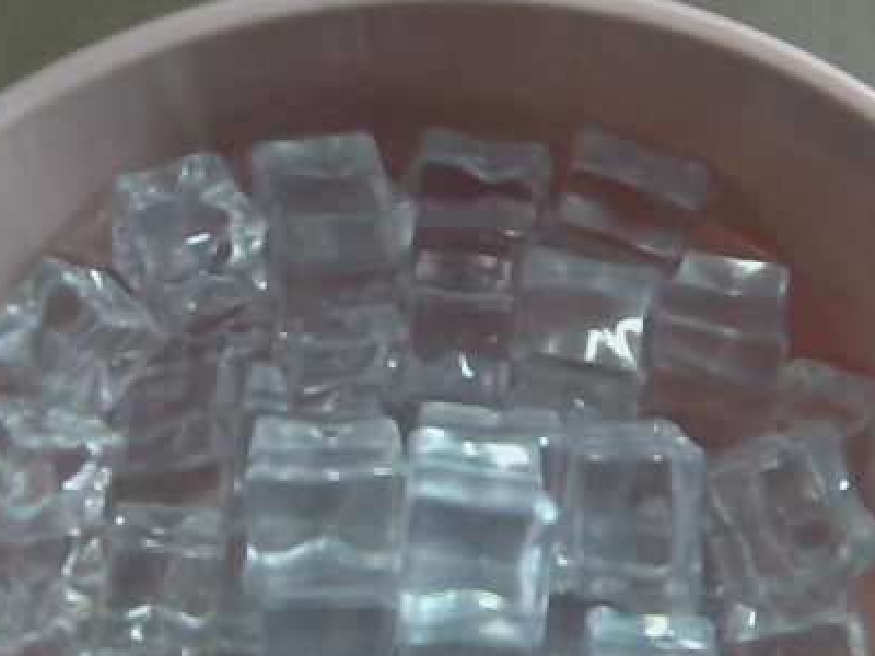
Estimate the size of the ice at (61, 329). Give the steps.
Physical size ≈ 2.3 cm
Endpoints: (15, 287), (123, 386)
Size in the image = sqrt((123 - 15)^2 + (386 - 287)^2) = 147 px
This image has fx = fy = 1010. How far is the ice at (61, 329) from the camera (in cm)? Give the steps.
Depth = focal length * physical size / size in the image = 1010 * 2.3 / 147 = 15.8 cm
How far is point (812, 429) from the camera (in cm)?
17.3
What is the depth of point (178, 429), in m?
0.167
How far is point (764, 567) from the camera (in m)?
0.171
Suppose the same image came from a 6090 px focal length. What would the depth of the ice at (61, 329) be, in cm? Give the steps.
Depth = focal length * physical size / size in the image = 6090 * 2.3 / 147 = 95.3 cm
